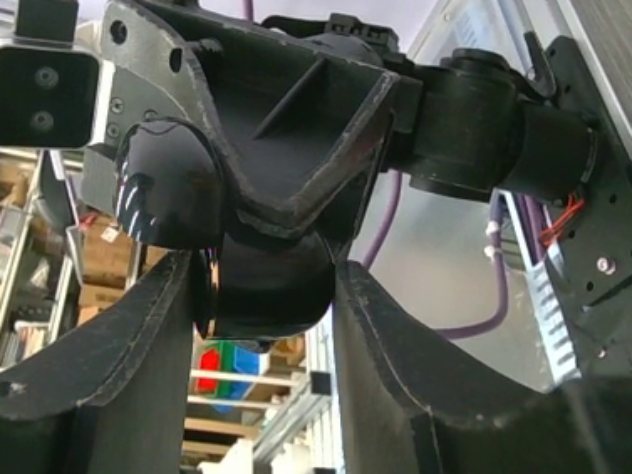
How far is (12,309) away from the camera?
364.2 centimetres

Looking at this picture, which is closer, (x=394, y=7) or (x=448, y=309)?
(x=448, y=309)

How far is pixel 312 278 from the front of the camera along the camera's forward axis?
134mm

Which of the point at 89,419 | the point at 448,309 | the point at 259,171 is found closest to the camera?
the point at 89,419

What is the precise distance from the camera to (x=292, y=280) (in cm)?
13.2

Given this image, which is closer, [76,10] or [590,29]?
[76,10]

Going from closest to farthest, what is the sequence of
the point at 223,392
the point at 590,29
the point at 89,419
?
the point at 89,419, the point at 590,29, the point at 223,392

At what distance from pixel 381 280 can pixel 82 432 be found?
687 millimetres

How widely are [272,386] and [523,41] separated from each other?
105.64 inches

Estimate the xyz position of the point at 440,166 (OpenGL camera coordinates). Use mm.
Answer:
(71, 41, -384)

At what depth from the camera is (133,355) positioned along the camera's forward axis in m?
0.087

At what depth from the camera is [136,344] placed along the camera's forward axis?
91 mm

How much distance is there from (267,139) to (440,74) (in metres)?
0.236

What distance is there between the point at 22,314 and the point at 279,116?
3.956 meters

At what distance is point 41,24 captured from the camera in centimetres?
24.1

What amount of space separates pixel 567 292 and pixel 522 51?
0.213 m

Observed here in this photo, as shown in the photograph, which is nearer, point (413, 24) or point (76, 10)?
point (76, 10)

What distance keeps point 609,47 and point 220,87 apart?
13.90 inches

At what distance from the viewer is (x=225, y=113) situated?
0.176m

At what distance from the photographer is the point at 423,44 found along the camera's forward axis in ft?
2.398

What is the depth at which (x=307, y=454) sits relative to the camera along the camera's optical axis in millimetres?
851

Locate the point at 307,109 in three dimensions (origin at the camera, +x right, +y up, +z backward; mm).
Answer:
(-3, 38, -192)

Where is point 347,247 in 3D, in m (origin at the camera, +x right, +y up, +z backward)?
(0.010, -0.003, -0.220)
